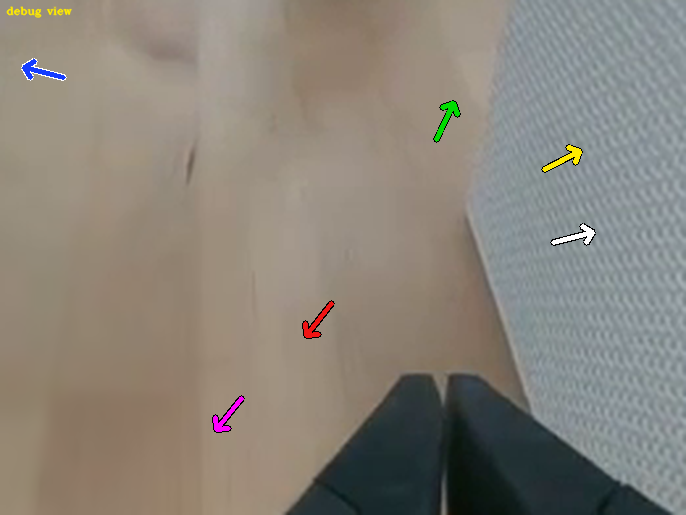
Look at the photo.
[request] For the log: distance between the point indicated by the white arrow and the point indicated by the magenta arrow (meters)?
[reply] That's roughly 0.131 m.
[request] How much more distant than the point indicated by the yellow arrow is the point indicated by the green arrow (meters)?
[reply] Looks like 0.183 m.
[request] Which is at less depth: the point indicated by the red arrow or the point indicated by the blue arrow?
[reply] The point indicated by the red arrow, it seems.
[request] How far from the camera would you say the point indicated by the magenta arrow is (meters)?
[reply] Roughly 0.270 m.
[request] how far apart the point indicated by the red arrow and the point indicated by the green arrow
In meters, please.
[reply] Estimated: 0.185 m.
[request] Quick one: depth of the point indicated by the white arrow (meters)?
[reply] Roughly 0.247 m from the viewpoint.
